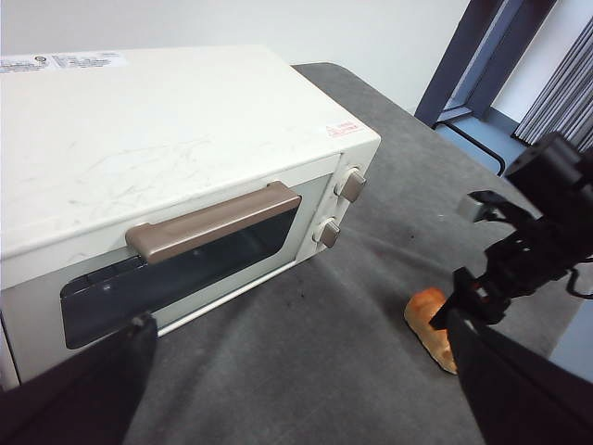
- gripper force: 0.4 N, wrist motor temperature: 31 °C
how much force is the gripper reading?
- the gripper force reads 0.4 N.
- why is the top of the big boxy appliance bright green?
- it isn't green, the top of the appliance is white.
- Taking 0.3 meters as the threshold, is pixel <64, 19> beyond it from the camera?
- Yes.
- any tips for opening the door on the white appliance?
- pull gently on its handle
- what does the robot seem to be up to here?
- picking up or placing an item
